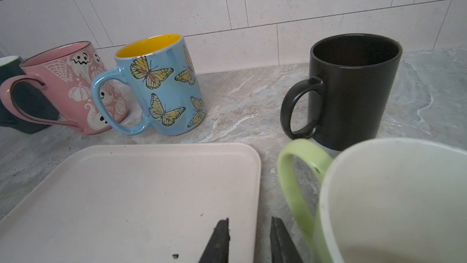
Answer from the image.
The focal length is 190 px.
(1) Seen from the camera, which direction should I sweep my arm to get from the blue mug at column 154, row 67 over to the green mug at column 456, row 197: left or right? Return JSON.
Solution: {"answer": "right"}
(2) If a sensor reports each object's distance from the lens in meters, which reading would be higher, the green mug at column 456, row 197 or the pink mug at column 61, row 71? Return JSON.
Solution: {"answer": "the pink mug"}
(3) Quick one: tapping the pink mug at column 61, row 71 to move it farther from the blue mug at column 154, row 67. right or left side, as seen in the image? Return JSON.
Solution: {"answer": "right"}
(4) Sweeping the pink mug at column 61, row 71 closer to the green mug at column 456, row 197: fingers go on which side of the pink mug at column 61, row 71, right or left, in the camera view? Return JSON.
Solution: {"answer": "left"}
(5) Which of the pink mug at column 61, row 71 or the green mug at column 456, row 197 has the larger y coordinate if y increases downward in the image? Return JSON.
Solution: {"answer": "the green mug"}
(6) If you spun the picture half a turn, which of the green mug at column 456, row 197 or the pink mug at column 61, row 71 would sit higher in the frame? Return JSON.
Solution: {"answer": "the green mug"}
